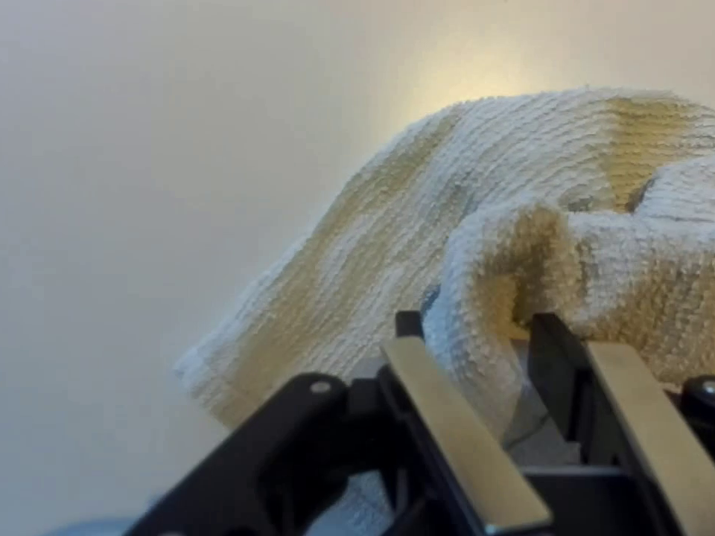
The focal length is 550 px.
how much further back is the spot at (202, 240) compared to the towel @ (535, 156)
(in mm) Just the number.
77
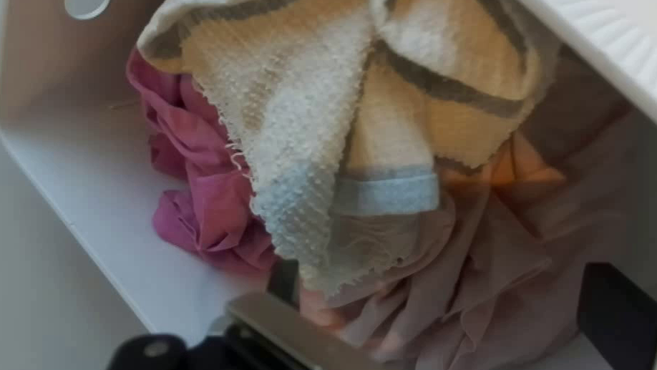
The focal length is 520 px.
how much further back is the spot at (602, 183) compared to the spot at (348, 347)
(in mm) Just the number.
187
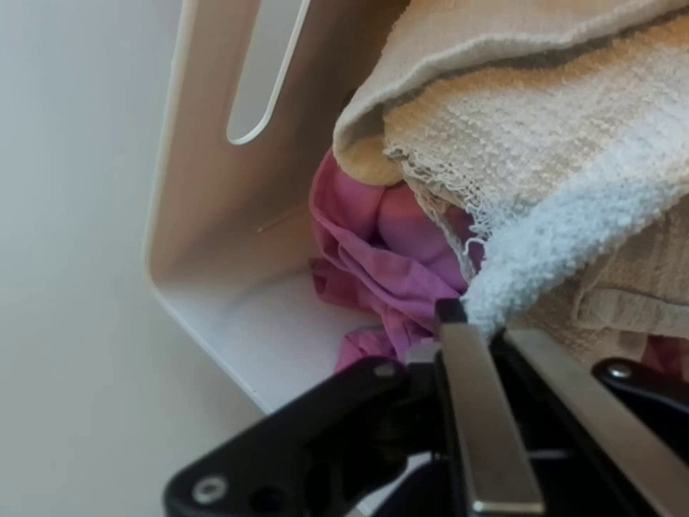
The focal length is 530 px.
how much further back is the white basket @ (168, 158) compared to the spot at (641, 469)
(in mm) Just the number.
174
